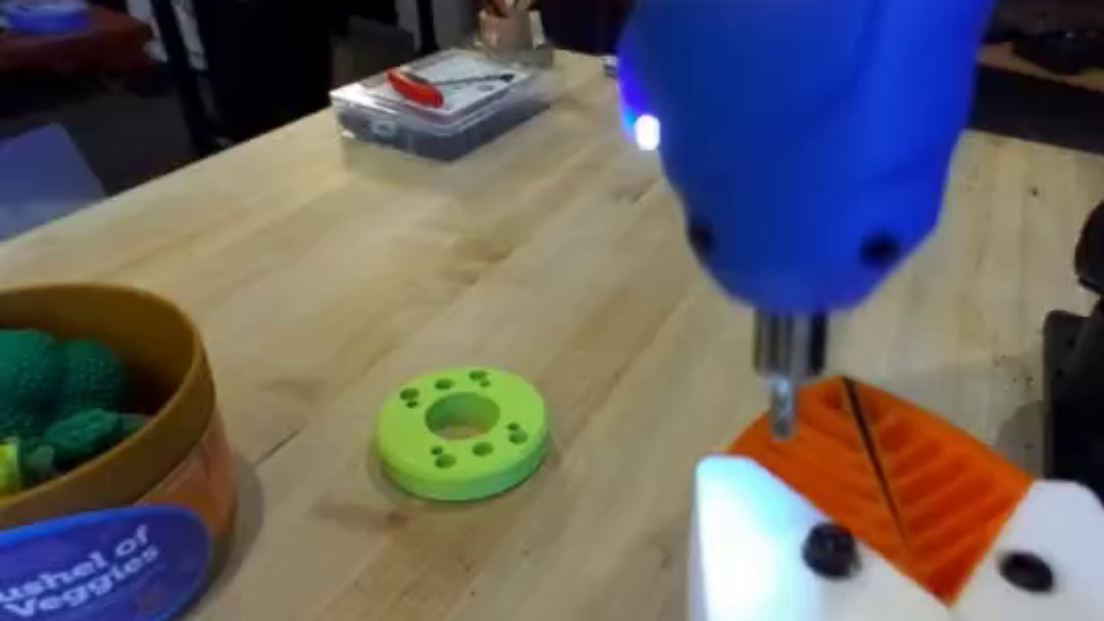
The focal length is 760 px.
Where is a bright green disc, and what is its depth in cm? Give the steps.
Position in the image: (461, 430)
Opposite edges: (378, 433), (546, 433)
Apparent span = 546 - 378 = 168 px
True span ~ 8.4 cm
Distance = focal length * true span / apparent span = 760 * 8.4 / 168 = 38.0 cm
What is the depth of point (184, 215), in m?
0.584
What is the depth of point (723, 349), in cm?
49.5
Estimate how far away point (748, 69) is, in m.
0.088
